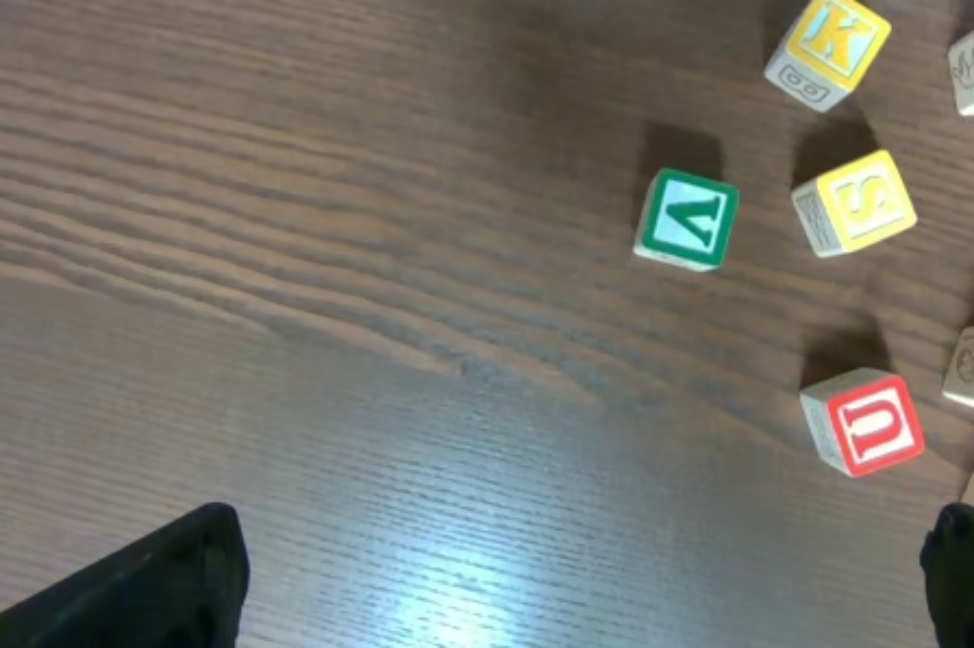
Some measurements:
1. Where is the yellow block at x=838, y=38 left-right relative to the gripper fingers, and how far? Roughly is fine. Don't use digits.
ten centimetres to the right
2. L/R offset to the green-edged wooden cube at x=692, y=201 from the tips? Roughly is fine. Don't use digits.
four centimetres to the right
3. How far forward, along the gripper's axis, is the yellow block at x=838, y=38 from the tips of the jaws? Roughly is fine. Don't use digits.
twenty-one centimetres
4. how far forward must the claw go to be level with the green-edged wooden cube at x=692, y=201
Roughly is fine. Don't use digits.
eighteen centimetres
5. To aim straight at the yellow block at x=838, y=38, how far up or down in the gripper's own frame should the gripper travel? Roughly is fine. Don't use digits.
four centimetres up
